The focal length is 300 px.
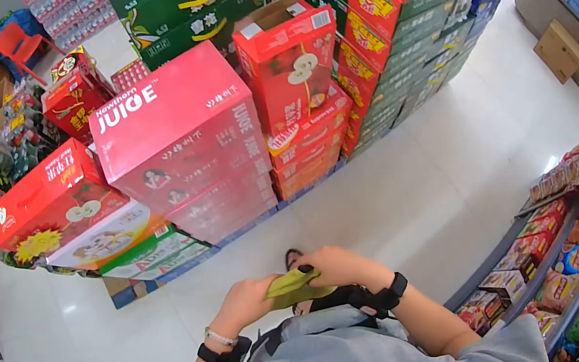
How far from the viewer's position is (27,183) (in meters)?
0.516

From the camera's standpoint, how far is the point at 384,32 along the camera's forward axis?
618 mm

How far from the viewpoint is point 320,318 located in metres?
0.508

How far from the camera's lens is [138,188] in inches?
24.84

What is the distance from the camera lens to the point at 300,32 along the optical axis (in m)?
0.576

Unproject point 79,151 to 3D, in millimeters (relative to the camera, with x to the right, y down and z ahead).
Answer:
(-455, -52, 539)

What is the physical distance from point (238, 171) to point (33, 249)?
64.4 centimetres

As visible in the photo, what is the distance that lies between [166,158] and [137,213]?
248 mm

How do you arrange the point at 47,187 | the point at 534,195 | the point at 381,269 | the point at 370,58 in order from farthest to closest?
the point at 534,195 → the point at 370,58 → the point at 47,187 → the point at 381,269

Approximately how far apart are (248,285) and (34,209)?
514 mm

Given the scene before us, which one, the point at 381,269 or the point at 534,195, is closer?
the point at 381,269

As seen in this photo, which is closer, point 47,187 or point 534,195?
point 47,187

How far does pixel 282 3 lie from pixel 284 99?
9.73 inches

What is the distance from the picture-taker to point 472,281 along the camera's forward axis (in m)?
1.300

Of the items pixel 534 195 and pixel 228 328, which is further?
pixel 534 195

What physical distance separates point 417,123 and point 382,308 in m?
1.342

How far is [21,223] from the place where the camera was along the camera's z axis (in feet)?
1.617

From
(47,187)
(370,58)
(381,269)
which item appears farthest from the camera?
(370,58)

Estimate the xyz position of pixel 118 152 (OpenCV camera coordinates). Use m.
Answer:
(-0.370, -0.055, 0.579)

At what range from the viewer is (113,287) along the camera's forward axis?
1.452 metres

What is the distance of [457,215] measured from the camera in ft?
4.888

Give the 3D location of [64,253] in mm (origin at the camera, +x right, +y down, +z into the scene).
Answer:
(-661, 243, 704)

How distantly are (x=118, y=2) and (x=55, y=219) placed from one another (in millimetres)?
565
